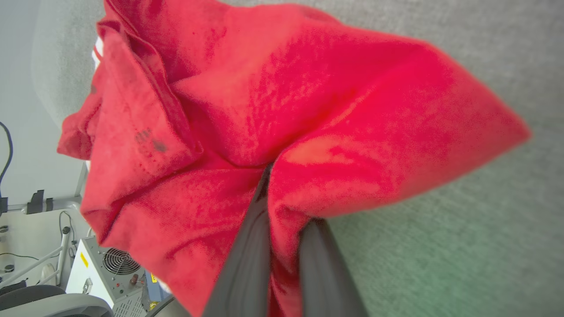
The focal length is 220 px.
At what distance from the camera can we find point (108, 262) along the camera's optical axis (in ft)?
2.148

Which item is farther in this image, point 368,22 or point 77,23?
point 77,23

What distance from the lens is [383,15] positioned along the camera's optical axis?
7.4 cm

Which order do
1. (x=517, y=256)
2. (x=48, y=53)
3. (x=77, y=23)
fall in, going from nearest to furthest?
1. (x=517, y=256)
2. (x=77, y=23)
3. (x=48, y=53)

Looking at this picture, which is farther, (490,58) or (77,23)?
(77,23)

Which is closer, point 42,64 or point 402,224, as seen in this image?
point 402,224

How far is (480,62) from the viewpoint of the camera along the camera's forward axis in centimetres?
6.2

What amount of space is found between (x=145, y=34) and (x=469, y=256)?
0.189 m

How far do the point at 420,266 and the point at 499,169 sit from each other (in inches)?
1.57

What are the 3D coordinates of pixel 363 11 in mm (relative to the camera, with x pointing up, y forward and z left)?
(52, 77, -30)

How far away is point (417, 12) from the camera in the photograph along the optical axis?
6.9 cm

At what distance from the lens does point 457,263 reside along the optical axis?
0.222 feet

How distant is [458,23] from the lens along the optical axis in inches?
2.52

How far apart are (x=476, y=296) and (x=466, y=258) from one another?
1.3 centimetres

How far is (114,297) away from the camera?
60.9cm

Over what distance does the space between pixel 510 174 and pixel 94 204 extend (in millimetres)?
181

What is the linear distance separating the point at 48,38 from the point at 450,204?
427 millimetres

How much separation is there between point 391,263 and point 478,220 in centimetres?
3.2

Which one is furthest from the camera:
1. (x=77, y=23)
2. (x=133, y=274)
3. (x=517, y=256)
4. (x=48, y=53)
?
(x=133, y=274)

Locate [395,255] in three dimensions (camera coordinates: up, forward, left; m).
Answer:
(-0.036, 0.077, -0.042)

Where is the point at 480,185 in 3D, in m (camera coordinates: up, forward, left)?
(-0.009, 0.064, -0.061)

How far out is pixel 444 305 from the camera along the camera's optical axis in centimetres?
7.0

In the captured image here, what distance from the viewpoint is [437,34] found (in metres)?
0.067
